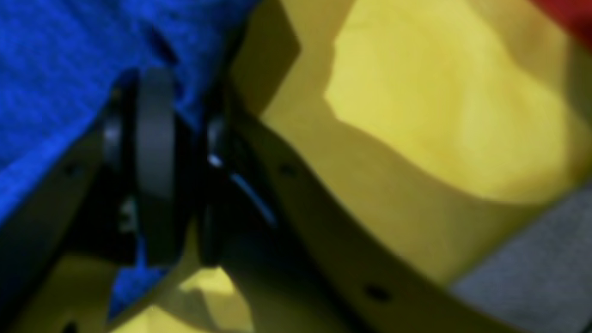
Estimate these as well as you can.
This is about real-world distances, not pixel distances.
| the point at (192, 83)–the point at (7, 263) distance | 53 mm. |
| farthest of the point at (358, 321) and the point at (192, 83) | The point at (192, 83). |
| the point at (7, 263) or the point at (510, 4) farther away | The point at (510, 4). |
| direct distance the point at (457, 6)–the point at (358, 321) | 110 mm. |
| camera depth of the point at (161, 105) | 93 mm. |
| more distant of the point at (457, 6) / the point at (146, 109) | The point at (457, 6). |
| line length the point at (510, 4) to the point at (161, 105) | 102 mm. |
